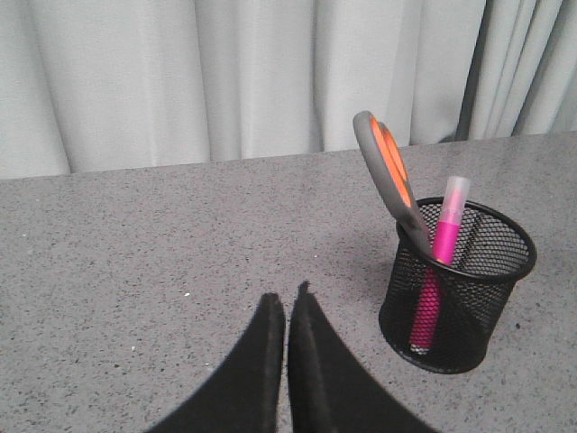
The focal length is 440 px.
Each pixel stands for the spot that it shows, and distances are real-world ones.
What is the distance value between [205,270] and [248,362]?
0.322m

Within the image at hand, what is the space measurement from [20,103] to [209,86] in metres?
0.194

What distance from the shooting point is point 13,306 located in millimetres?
345

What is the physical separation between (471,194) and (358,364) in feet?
1.652

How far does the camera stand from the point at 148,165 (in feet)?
1.757

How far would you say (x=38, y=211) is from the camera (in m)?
0.445

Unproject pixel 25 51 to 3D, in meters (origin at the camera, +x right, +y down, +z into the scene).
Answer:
(-0.255, -0.142, 0.435)

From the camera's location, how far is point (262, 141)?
1.857ft

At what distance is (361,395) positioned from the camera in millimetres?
70

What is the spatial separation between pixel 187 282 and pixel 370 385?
324mm

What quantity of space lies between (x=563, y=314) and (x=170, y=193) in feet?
1.287

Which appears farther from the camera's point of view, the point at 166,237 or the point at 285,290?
the point at 166,237

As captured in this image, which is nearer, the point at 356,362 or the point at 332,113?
the point at 356,362

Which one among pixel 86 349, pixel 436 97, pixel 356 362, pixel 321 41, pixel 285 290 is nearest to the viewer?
pixel 356 362

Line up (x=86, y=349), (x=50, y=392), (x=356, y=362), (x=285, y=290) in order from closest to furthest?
1. (x=356, y=362)
2. (x=50, y=392)
3. (x=86, y=349)
4. (x=285, y=290)

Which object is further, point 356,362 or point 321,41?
point 321,41

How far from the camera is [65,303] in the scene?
0.351 m

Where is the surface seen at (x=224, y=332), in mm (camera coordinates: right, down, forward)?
(-49, 101, 338)

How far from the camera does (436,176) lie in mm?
567

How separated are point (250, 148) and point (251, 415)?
1.684 ft

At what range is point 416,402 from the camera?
30.0 centimetres

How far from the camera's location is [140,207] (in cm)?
46.4

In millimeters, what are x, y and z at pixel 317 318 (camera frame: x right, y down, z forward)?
(6, 26, 96)
